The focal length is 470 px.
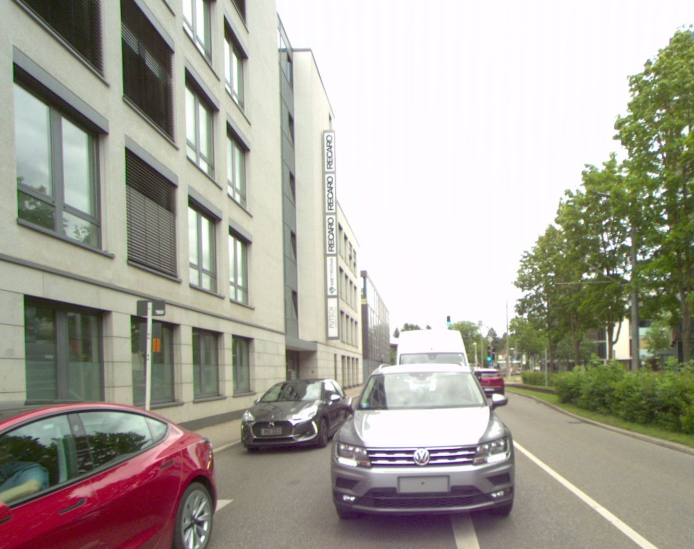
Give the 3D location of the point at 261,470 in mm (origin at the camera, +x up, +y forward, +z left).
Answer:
(-3497, 8339, 1510)

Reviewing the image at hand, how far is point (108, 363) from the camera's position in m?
10.0

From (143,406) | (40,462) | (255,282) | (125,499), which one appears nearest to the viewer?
(40,462)

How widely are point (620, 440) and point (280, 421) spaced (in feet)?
25.6

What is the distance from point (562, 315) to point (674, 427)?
1232 inches

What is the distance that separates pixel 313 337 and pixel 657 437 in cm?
2134

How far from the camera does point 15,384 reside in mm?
7823

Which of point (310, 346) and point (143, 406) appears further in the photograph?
point (310, 346)

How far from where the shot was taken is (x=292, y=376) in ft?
80.2

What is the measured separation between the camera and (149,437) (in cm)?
410

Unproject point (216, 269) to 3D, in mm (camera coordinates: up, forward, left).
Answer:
(47, 15815, 3884)

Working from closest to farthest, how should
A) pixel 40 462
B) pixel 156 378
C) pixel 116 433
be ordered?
pixel 40 462, pixel 116 433, pixel 156 378

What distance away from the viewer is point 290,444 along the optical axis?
30.0ft

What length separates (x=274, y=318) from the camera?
805 inches

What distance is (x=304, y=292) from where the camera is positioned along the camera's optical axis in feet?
96.0

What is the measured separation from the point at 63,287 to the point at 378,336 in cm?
5854

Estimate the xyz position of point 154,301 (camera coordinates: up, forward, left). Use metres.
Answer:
(-0.73, 11.86, 4.30)

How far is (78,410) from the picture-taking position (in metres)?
9.86

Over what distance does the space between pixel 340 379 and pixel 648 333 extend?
36632 millimetres

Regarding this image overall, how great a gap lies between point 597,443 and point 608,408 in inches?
138

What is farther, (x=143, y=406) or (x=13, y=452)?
(x=143, y=406)

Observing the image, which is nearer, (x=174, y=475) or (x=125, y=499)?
(x=125, y=499)

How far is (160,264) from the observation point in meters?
12.5
